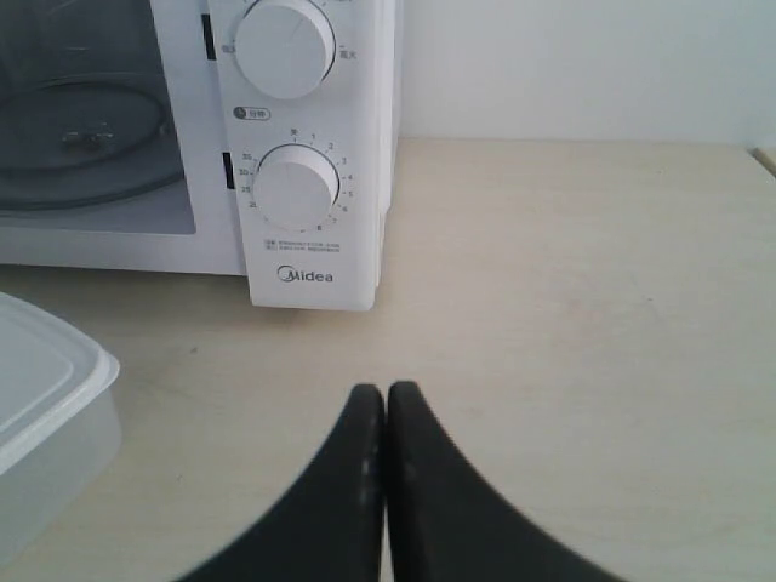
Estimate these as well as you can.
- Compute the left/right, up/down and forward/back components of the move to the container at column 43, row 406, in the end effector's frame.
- 15.2 centimeters left, 8.3 centimeters down, 13.2 centimeters forward
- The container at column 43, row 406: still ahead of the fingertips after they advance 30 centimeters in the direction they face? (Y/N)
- N
